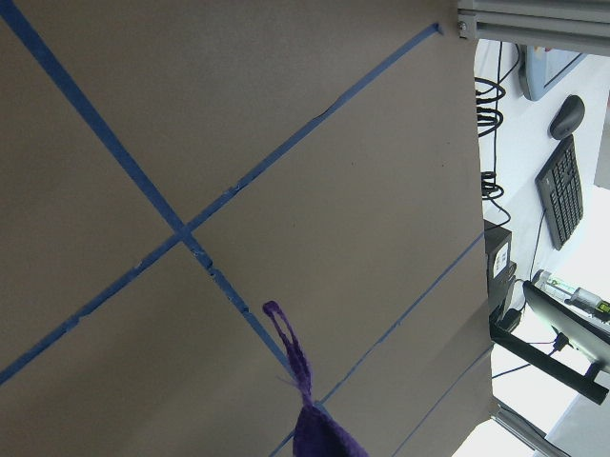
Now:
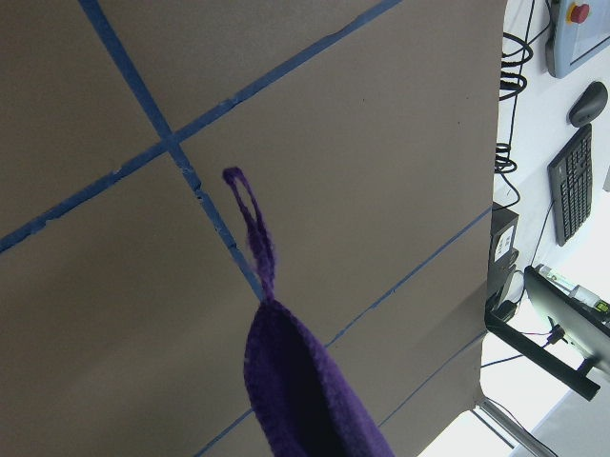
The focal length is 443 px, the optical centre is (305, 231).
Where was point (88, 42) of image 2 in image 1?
[107, 165]
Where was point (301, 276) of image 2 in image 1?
[310, 325]
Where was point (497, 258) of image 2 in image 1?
[495, 274]
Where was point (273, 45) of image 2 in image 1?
[266, 135]
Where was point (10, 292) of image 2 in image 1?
[52, 384]
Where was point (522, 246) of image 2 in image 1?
[520, 256]
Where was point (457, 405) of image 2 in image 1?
[473, 417]
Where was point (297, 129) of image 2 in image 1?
[295, 200]
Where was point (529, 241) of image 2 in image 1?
[526, 250]
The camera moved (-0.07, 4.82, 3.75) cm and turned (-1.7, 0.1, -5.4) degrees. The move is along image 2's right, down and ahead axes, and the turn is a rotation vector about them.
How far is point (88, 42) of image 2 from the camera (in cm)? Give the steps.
Match in image 1: (107, 165)
Lens distortion: small
Without the rotation = (107, 165) rotated by (1.7, -0.1, 5.4) degrees = (113, 133)
Parallax in y = 133 - 42 = 91 px
Pixels from centre = 133 - 231 = -98 px
Depth = (focal length * move down - pixels from centre * move ahead) / parallax = (443 * 4.82 - (-98) * 3.75) / 91 = (2135.26 - (-367.5)) / 91 = 2502.76 / 91 = 27.5 cm
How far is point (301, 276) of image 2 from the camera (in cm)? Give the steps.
Match in image 1: (310, 325)
Lens distortion: small
Without the rotation = (310, 325) rotated by (1.7, -0.1, 5.4) degrees = (301, 311)
Parallax in y = 311 - 276 = 35 px
Pixels from centre = 311 - 231 = 80 px
Depth = (focal length * move down - pixels from centre * move ahead) / parallax = (443 * 4.82 - 80 * 3.75) / 35 = (2135.26 - 300) / 35 = 1835.26 / 35 = 52.4 cm
